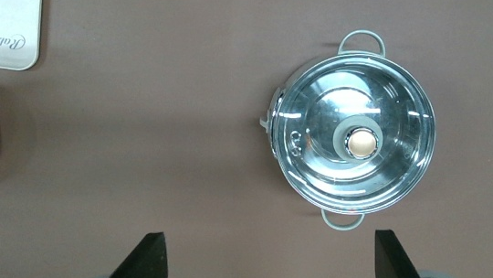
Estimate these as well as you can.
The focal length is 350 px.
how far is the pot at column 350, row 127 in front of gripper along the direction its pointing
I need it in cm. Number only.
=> 32.3
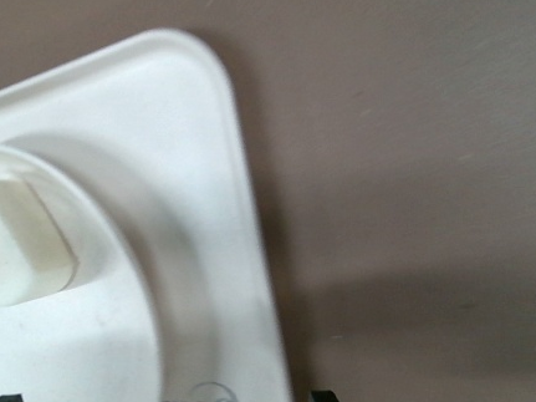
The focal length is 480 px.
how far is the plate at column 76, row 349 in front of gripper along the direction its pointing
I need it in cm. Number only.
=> 9.1
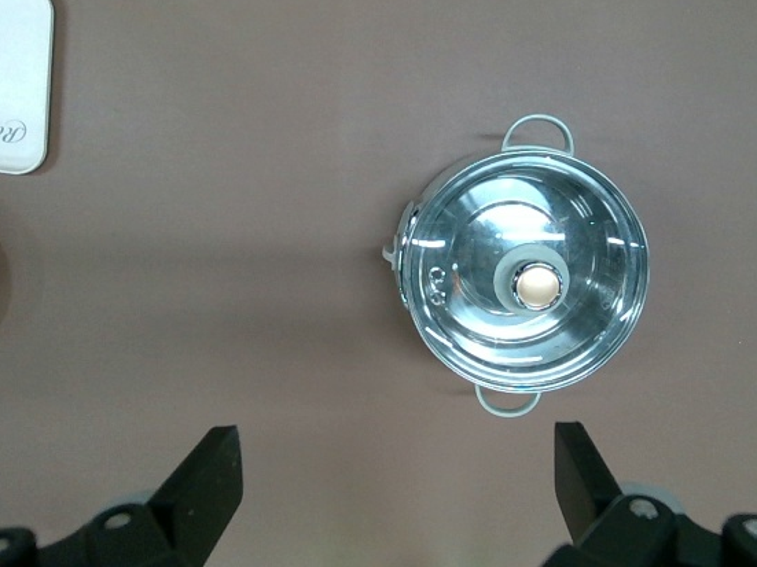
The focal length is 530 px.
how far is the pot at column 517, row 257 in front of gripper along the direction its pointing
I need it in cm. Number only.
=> 32.4
